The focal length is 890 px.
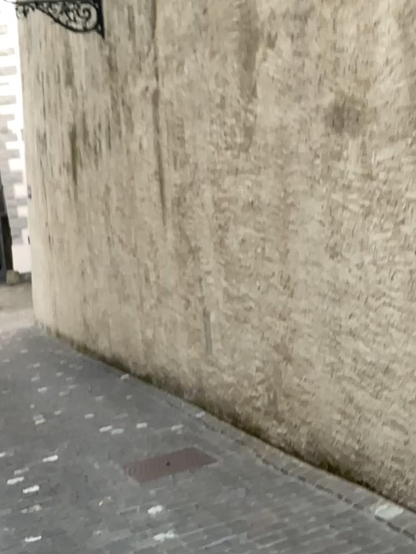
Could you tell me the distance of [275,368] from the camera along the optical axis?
5.03m

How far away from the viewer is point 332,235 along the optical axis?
4120mm

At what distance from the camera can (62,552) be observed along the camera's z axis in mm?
4012

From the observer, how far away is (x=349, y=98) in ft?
12.5

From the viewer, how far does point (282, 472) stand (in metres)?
4.77

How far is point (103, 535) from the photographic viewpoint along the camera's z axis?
13.6 ft

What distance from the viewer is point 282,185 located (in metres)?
4.60

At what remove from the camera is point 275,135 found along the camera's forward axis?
15.2 ft

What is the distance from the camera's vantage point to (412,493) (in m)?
3.67
